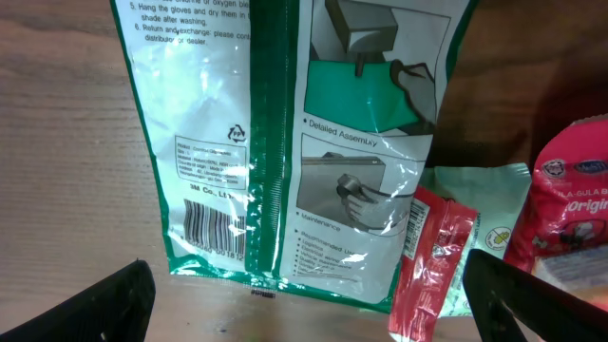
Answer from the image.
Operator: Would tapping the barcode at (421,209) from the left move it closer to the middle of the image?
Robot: no
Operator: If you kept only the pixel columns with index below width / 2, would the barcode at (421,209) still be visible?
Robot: no
